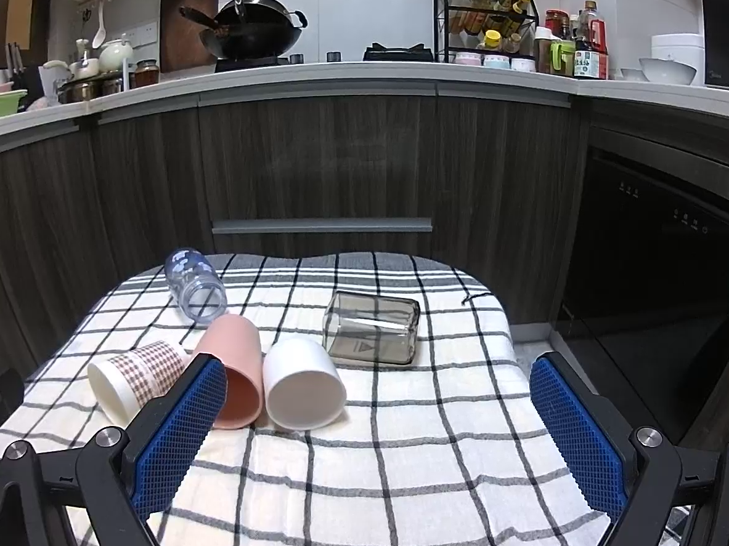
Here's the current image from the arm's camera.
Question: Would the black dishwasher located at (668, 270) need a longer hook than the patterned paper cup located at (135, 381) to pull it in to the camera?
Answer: Yes.

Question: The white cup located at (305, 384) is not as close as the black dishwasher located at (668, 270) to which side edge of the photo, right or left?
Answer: Right.

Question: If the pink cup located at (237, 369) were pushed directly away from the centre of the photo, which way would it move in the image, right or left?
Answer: Left.

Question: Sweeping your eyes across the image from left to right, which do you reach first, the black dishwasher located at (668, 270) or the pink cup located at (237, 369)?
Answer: The pink cup.

